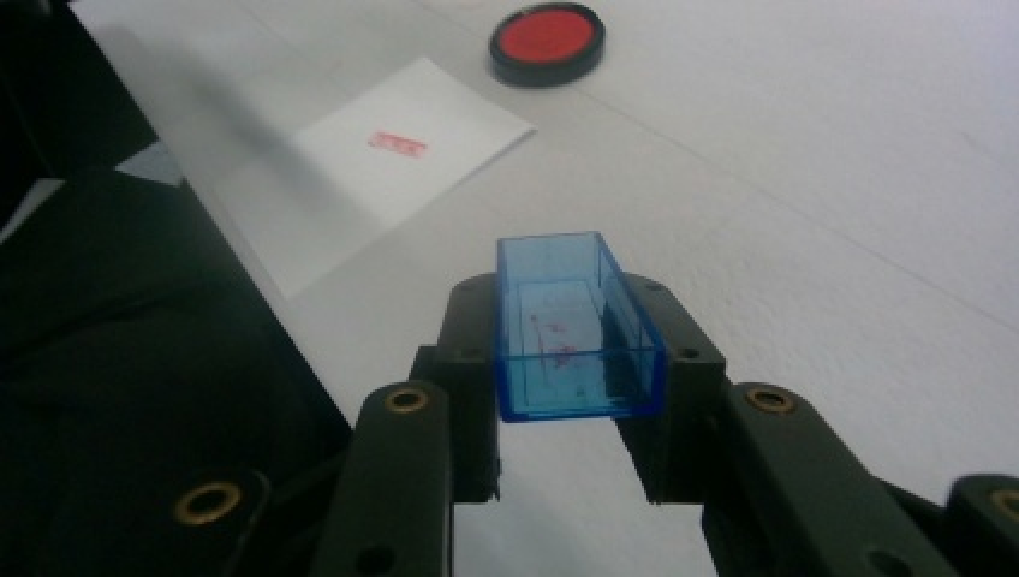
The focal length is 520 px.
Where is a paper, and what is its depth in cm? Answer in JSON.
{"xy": [337, 186], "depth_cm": 27.8}
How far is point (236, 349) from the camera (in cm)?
24.8
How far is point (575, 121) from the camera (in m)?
0.279
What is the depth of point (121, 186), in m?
0.340
